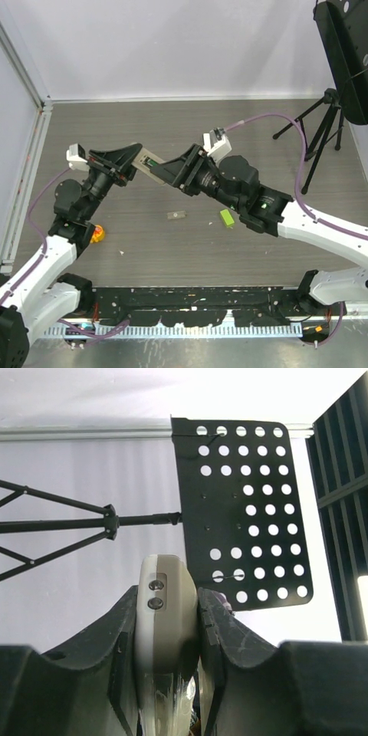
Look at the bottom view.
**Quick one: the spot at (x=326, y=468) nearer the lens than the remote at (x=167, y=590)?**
No.

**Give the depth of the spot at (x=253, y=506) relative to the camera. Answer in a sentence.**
Looking through the camera, the spot at (x=253, y=506) is about 67.7 cm away.

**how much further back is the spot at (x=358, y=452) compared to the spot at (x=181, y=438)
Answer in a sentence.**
Seen from the camera, the spot at (x=358, y=452) lies further off than the spot at (x=181, y=438) by about 192.9 cm.

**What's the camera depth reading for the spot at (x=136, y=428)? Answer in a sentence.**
The spot at (x=136, y=428) appears at a camera distance of 92.9 cm.

